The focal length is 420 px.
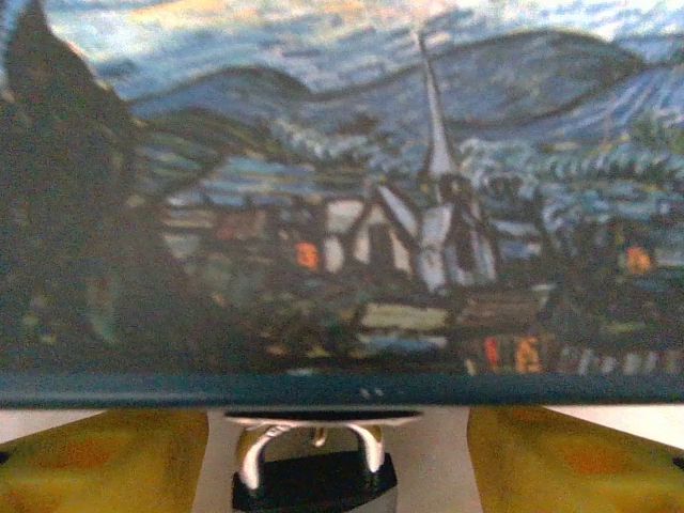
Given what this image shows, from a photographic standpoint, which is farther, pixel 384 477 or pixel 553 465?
pixel 384 477

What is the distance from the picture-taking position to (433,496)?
10.5 cm

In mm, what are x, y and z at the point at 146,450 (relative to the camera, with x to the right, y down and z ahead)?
(-30, 31, 67)

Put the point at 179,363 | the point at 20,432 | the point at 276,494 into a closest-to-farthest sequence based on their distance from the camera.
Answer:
the point at 179,363, the point at 276,494, the point at 20,432

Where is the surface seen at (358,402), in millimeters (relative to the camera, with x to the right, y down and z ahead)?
(3, 18, 54)

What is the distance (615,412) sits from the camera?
112mm

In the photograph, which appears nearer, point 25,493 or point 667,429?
point 25,493

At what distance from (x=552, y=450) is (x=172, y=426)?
0.065 meters

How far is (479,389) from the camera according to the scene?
5.8cm

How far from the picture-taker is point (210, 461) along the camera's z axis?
105 millimetres

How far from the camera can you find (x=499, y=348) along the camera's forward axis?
0.060m

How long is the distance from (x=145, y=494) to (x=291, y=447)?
37 millimetres

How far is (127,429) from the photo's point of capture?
0.237 feet

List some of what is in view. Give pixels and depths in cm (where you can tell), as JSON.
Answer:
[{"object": "padlock", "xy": [312, 477], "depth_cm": 8.4}, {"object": "tin", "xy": [342, 192]}]

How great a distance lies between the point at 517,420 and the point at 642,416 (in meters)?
0.063

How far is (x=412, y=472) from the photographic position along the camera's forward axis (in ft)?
0.358

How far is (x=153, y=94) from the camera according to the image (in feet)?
0.204
